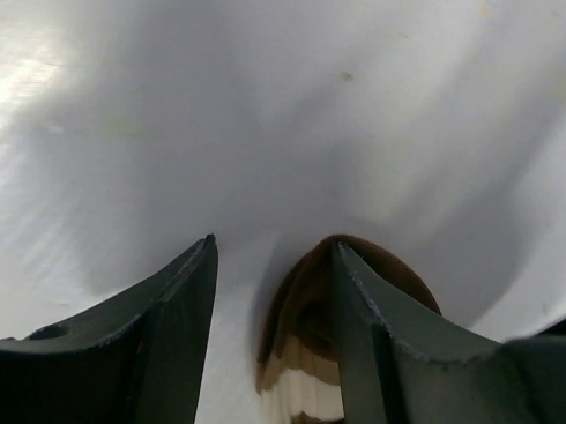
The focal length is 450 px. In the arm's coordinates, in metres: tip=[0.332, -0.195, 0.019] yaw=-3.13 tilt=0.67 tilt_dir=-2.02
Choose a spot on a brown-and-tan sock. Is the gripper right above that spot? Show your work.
Brown-and-tan sock: pixel (298, 384)
Spot straight below the gripper: (264, 239)
Offset right in the image ~ 0.010 m
Offset up in the image ~ -0.056 m
Image right, in the arm's axes = (cos(yaw), sin(yaw)) = (cos(-3.13), sin(-3.13)) = (-1.000, -0.012)
Image up, in the arm's axes = (-sin(yaw), cos(yaw)) = (0.012, -1.000)
Move = offset right * image right + offset up * image up = 0.010 * (-1.000, -0.012) + (-0.056) * (0.012, -1.000) = (-0.011, 0.056) m
Target = tip + move = (0.332, -0.195) + (-0.011, 0.056) = (0.321, -0.139) m
Length of the move = sqrt((-0.011)**2 + 0.056**2) = 0.057 m
Lined up (within 0.02 m)? 0.057 >= 0.02, so no
